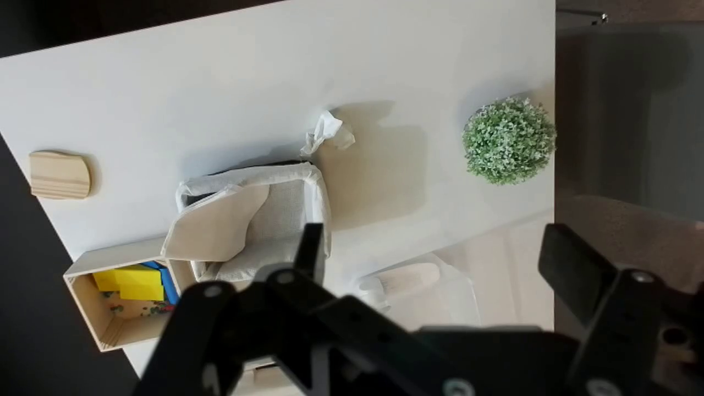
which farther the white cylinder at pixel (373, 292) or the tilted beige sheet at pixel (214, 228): The white cylinder
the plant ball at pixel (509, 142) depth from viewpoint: 0.522 meters
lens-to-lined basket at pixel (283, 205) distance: 0.598 meters
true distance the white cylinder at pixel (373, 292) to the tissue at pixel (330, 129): 0.278 meters
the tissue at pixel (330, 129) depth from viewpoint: 0.542 meters
